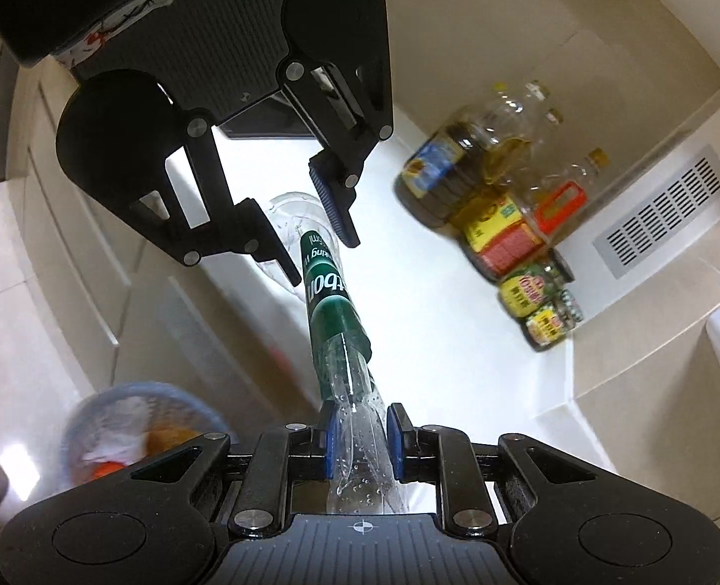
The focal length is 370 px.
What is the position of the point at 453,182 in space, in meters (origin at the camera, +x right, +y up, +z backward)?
(0.131, 0.156, -0.497)

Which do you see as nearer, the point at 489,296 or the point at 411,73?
the point at 489,296

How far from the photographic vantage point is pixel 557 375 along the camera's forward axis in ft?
1.544

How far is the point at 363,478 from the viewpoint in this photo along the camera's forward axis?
3.81 inches

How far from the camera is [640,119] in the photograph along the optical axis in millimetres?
511

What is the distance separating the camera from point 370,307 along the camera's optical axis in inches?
13.44

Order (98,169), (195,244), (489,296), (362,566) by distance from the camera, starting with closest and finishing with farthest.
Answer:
1. (362,566)
2. (98,169)
3. (195,244)
4. (489,296)

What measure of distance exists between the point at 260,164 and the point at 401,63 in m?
0.534

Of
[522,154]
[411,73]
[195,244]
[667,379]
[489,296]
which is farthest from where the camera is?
[411,73]

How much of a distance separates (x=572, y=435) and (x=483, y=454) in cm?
41.3

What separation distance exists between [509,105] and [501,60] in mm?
285

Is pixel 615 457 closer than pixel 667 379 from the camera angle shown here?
No

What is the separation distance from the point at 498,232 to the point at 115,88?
21.30 inches

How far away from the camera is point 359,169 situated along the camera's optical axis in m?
0.157

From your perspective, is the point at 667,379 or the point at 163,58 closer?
the point at 163,58

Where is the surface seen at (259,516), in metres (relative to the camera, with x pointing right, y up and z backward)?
(-0.017, -0.038, -0.054)

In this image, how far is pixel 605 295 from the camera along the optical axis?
536 millimetres

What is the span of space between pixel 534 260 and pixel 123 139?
576 mm

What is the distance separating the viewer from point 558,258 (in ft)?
1.681

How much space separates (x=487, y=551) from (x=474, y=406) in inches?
13.02

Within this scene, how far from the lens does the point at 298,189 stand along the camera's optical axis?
39.1 centimetres

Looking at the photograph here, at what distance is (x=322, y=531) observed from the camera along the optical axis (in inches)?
2.00

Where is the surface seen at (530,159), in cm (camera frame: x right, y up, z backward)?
(27.8, 22.3, -54.1)
